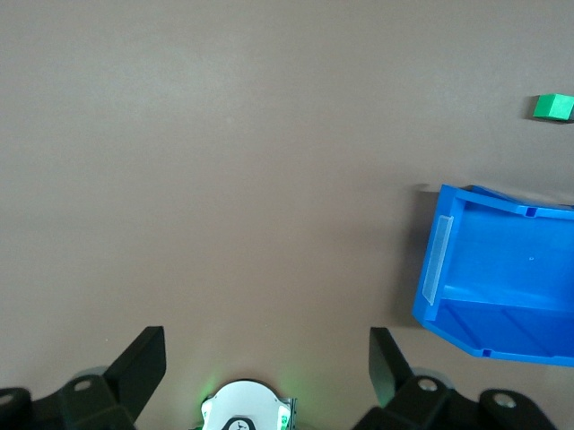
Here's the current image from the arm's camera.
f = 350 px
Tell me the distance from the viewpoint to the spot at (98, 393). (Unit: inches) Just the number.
4.0
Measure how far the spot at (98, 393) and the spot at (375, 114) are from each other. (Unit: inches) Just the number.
21.9
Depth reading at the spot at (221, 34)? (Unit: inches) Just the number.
21.4
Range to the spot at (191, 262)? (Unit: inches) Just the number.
25.5
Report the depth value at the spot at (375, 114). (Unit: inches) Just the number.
22.4
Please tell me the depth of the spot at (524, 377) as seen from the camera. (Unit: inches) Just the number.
27.3
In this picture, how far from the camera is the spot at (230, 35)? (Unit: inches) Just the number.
21.4
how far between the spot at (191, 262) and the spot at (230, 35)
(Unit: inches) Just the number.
15.6
